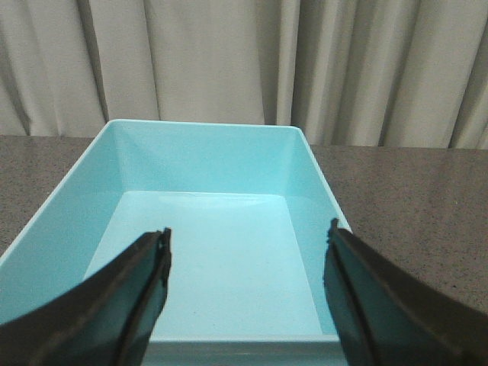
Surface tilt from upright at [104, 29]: 1 degree
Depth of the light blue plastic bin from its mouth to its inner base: 10.0 cm
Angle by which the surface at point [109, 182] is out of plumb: 2 degrees
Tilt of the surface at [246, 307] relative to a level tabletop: 0 degrees
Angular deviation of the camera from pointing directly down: 60 degrees
